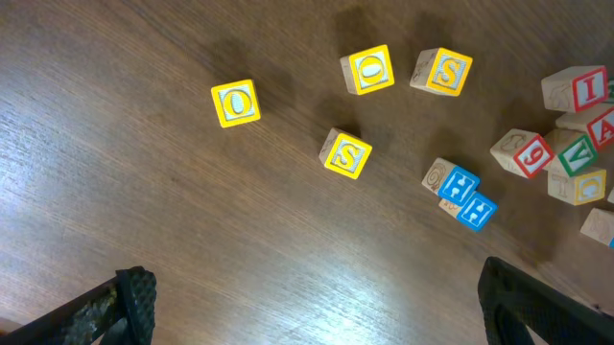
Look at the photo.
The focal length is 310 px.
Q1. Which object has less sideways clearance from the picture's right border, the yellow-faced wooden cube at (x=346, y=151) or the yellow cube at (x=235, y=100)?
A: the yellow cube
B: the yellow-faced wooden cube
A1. B

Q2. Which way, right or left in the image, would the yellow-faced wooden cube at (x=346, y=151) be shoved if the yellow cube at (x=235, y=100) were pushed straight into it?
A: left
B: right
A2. B

